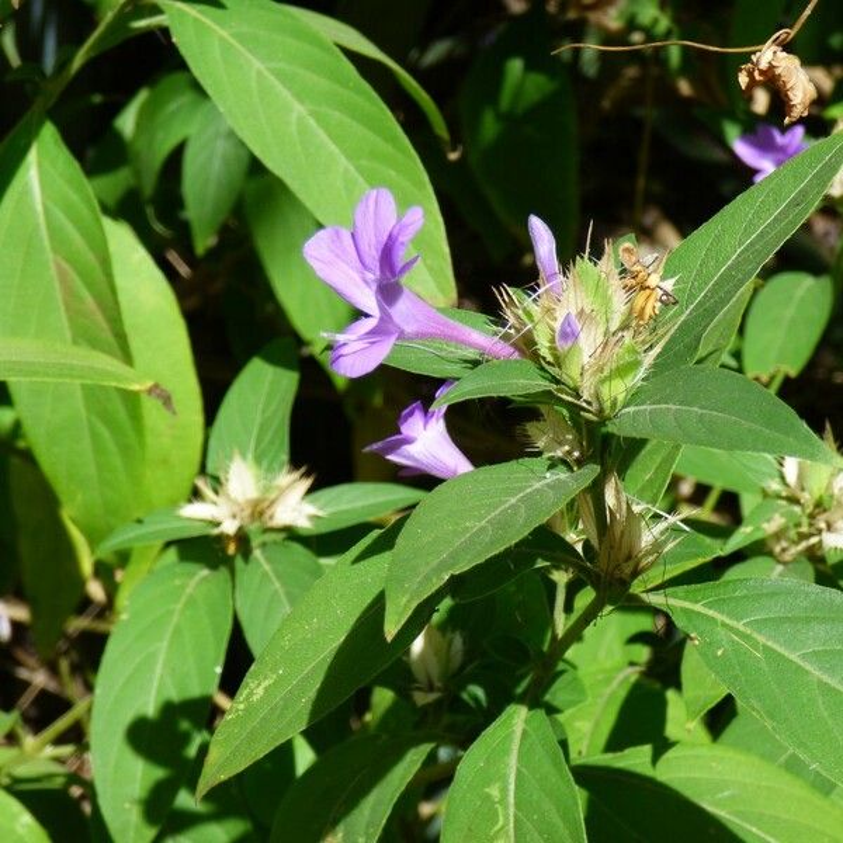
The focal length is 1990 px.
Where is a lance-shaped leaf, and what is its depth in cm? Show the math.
Position in the image: (312, 661)
Opposite edges: (200, 795), (394, 528)
Size in the image = √((394 - 200)² + (795 - 528)²) = 330 px
Actual size ≈ 6.8 cm
Depth = focal length × actual size / size in the image = 1990 × 6.8 / 330 = 41.0 cm
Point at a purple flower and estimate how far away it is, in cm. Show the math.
Position in the image: (382, 288)
Opposite edges: (337, 226), (489, 356)
Size in the image = √((489 - 337)² + (356 - 226)²) = 200 px
Actual size ≈ 4.0 cm
Depth = focal length × actual size / size in the image = 1990 × 4.0 / 200 = 39.8 cm
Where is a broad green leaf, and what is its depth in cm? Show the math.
Position in the image: (159, 690)
Opposite edges: (117, 839), (198, 541)
Size in the image = √((198 - 117)² + (839 - 541)²) = 309 px
Actual size ≈ 7.8 cm
Depth = focal length × actual size / size in the image = 1990 × 7.8 / 309 = 50.2 cm
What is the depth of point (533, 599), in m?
0.480
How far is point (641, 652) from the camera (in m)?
0.561
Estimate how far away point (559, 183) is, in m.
0.665
